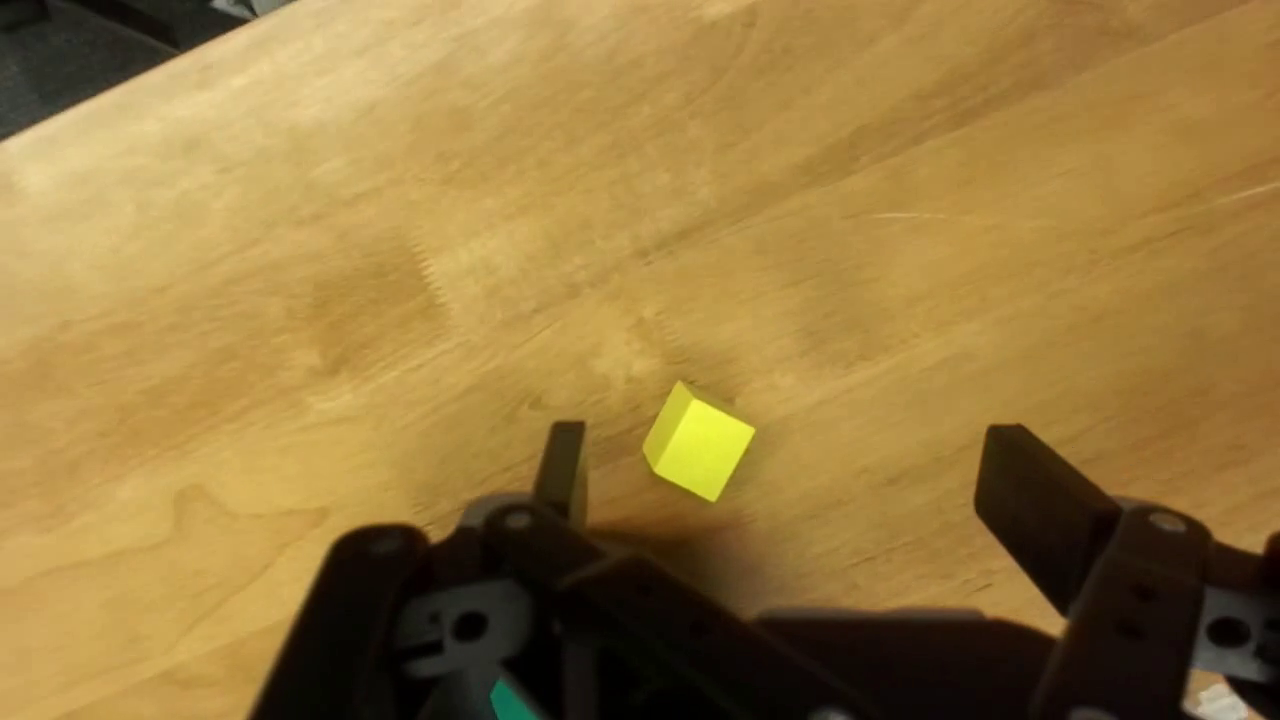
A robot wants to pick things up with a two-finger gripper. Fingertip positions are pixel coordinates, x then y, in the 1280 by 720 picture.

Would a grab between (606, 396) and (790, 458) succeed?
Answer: Yes

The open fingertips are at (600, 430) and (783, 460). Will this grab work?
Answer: Yes

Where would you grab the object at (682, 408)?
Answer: [[637, 402], [752, 464]]

